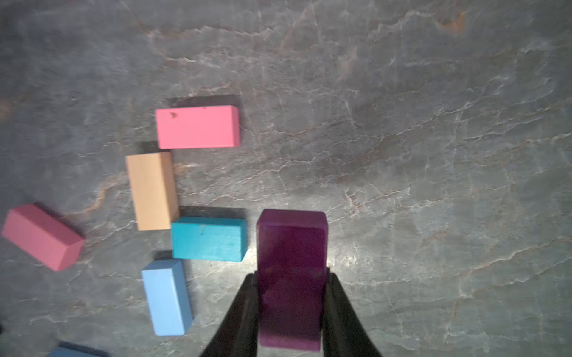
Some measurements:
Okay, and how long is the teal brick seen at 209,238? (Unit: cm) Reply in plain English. I'd put the teal brick seen at 209,238 at 6.3 cm.
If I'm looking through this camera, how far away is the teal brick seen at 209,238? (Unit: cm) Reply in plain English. Looks like 16.5 cm.
